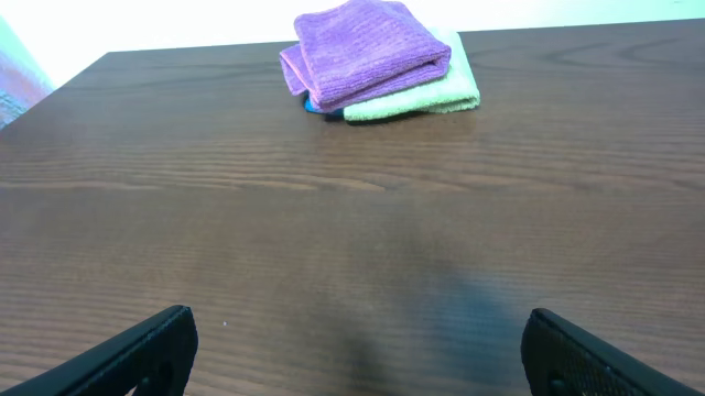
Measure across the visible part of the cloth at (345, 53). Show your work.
Actual size ≈ 15.7 cm
Edges: (283, 73), (425, 29)
Apparent size = √((425 − 283)² + (73 − 29)²) = 149 px
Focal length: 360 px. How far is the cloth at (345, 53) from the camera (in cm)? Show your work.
Depth = focal length × actual size ÷ apparent size = 360 × 15.7 ÷ 149 = 37.9 cm
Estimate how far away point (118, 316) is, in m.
0.258
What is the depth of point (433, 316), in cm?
23.5
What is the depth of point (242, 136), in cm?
40.6
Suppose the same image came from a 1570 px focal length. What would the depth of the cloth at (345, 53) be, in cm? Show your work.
Depth = focal length × actual size ÷ apparent size = 1570 × 15.7 ÷ 149 = 165.4 cm
